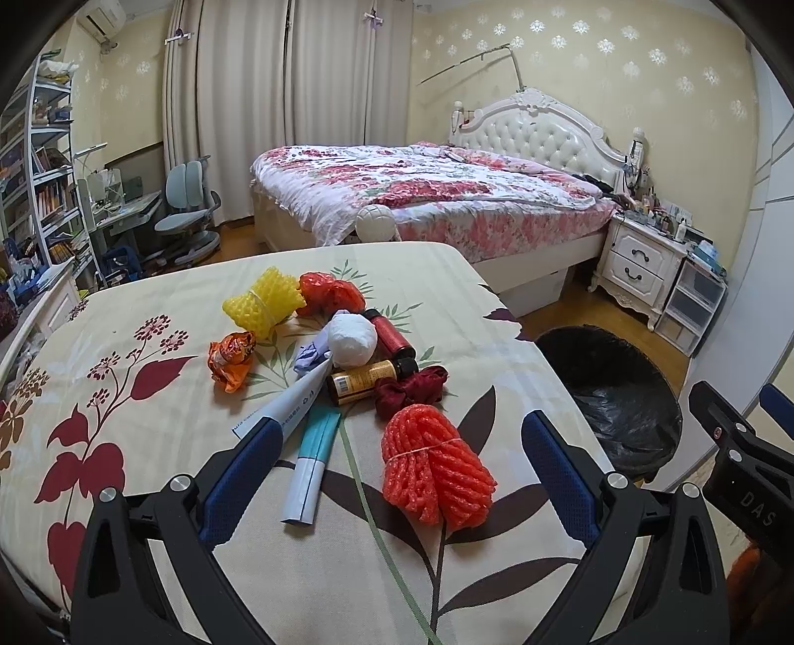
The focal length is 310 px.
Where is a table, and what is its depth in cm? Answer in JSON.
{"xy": [148, 437], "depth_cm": 18.4}
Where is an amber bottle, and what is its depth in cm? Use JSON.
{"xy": [367, 378], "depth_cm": 23.1}
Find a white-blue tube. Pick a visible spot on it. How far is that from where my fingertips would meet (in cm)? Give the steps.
Where the fingertips would meet: pixel (398, 413), depth ≈ 13.1 cm
White-blue tube: pixel (294, 402), depth ≈ 19.8 cm
Ahead = object depth - fingertip depth = 19.8 - 13.1 = 6.7 cm
Right of the fingertips ≈ -7.2 cm
Down from the fingertips ≈ 1.2 cm
Distance = √(ahead² + right² + down²) = √(6.7² + (-7.2)² + 1.2²) = 9.9 cm
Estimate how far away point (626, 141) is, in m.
1.40
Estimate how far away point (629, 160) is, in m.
1.39
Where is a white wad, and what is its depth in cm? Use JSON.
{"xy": [352, 341], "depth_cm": 22.6}
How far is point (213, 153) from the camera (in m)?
2.02
